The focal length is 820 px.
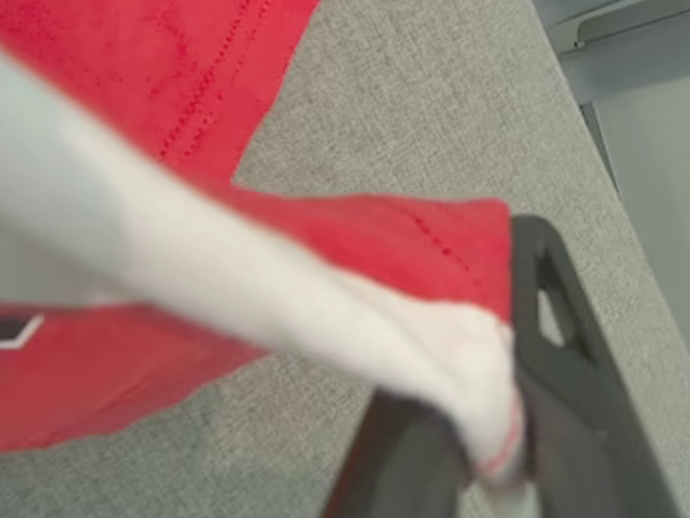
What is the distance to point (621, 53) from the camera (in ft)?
1.863

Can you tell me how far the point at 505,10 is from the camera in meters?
0.280

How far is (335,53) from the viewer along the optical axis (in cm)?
23.6

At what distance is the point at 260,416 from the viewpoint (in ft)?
0.711

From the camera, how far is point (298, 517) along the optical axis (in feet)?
0.730

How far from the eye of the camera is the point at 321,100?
232mm
